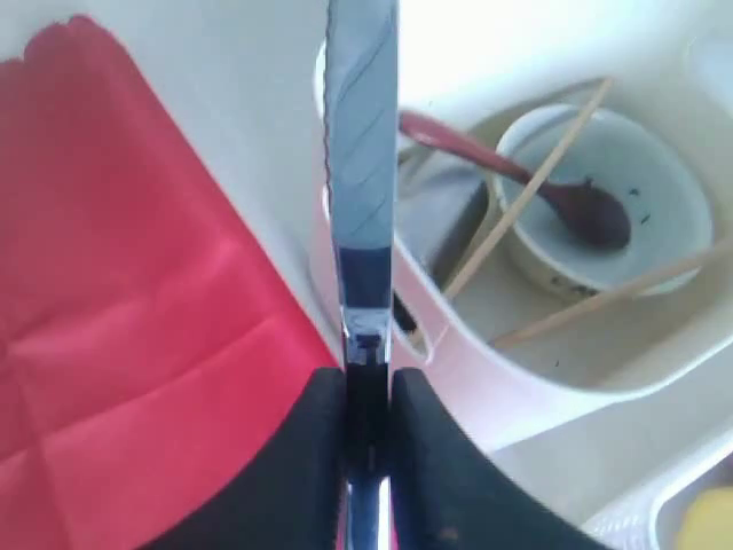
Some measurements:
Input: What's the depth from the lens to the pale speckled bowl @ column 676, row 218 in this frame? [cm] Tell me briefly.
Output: About 34 centimetres from the camera.
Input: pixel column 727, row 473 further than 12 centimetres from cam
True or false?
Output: True.
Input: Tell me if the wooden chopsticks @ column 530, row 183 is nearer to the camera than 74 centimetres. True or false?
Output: True.
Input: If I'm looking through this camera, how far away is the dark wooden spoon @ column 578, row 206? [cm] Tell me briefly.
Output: It's roughly 35 centimetres from the lens.
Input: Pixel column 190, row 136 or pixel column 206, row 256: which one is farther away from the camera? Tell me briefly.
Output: Pixel column 190, row 136, by depth.
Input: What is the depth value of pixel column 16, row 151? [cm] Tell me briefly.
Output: 33 centimetres, roughly.
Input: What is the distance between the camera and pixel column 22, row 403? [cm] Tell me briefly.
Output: Depth: 27 centimetres.
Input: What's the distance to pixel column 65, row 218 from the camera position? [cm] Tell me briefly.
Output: That's 32 centimetres.
